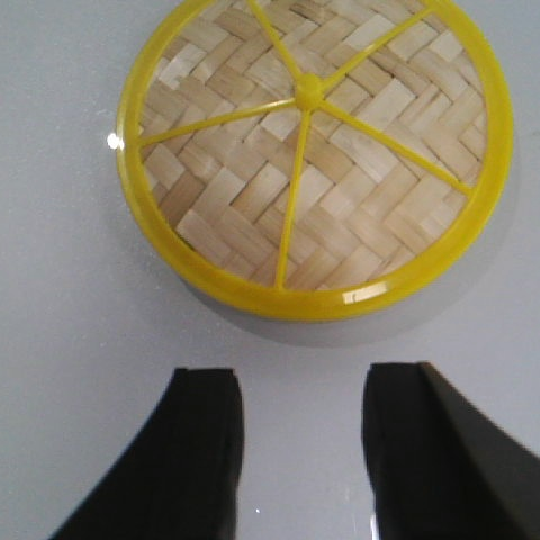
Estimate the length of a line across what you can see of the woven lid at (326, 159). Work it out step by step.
True size ≈ 21.3 cm
Edges: (119, 159), (507, 159)
Apparent size = 507 − 119 = 388 px
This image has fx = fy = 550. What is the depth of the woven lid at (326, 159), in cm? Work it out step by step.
Depth = focal length × true size ÷ apparent size = 550 × 21.3 ÷ 388 = 30.2 cm
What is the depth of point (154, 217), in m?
0.300
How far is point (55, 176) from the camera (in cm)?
33.0
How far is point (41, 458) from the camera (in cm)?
29.0
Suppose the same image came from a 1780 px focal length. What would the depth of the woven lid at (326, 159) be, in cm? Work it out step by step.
Depth = focal length × true size ÷ apparent size = 1780 × 21.3 ÷ 388 = 97.7 cm
